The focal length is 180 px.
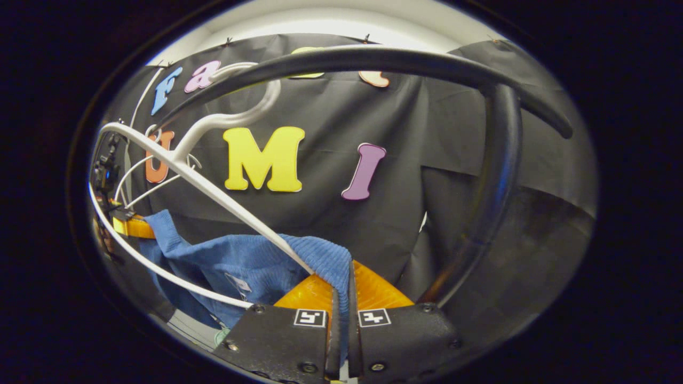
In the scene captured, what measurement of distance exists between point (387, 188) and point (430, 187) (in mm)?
201

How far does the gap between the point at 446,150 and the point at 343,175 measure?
45.7 centimetres

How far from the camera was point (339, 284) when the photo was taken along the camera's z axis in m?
0.090

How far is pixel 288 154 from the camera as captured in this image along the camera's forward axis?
2.179ft

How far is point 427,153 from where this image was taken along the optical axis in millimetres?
689

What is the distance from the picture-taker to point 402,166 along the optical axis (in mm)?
742

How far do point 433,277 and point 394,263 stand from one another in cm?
27.6

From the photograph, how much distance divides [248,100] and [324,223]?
2.361 feet

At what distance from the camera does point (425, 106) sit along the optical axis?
2.230 ft

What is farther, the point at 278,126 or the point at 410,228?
the point at 410,228

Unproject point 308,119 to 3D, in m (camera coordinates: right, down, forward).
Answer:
(-0.138, -0.361, 0.630)

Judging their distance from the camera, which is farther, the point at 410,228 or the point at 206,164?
the point at 410,228

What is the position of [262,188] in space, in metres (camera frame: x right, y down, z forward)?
(-0.339, -0.037, 0.673)

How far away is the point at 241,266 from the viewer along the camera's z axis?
13.0 centimetres

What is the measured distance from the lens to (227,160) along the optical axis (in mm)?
591

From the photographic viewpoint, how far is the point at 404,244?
2.737 feet

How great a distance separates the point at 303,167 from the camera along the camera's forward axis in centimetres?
69.1

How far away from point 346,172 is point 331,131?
0.677ft

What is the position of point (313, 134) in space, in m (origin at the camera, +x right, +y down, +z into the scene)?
(-0.118, -0.287, 0.655)

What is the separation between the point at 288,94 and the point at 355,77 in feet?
1.011
